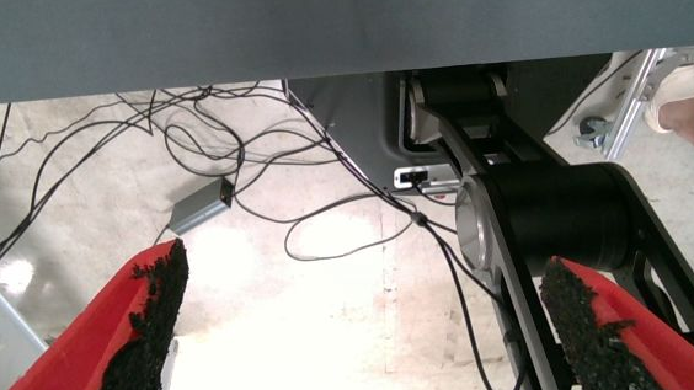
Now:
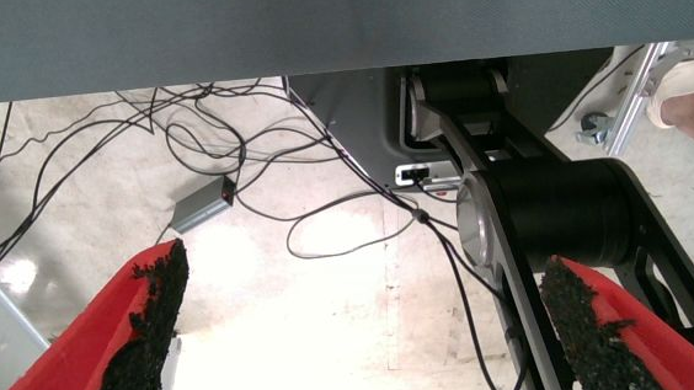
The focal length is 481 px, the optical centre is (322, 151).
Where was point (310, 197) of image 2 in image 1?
[309, 199]
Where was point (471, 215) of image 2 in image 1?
[470, 219]
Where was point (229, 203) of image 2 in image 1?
[227, 205]
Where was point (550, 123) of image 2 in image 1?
[549, 127]
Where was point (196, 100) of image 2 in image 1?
[195, 101]
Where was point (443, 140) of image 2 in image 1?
[442, 144]
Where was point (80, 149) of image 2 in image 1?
[79, 150]
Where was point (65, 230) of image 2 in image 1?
[63, 231]
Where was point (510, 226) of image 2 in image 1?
[509, 230]
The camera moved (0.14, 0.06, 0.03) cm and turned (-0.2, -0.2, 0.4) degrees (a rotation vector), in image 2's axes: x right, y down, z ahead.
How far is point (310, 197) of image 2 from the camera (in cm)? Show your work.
Same point in image 1: (309, 199)
Lens distortion: small
Corrected for the turn = (309, 199) rotated by (0.2, 0.2, -0.4) degrees = (311, 197)
Shift in x = 311 - 310 = 1 px, too small to triangulate
Depth: about 149.8 cm
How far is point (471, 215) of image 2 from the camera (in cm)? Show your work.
Same point in image 1: (470, 219)
Lens distortion: small
Corrected for the turn = (470, 219) rotated by (0.2, 0.2, -0.4) degrees = (472, 216)
Shift in x = 472 - 471 = 1 px, too small to triangulate
Depth: about 54.5 cm
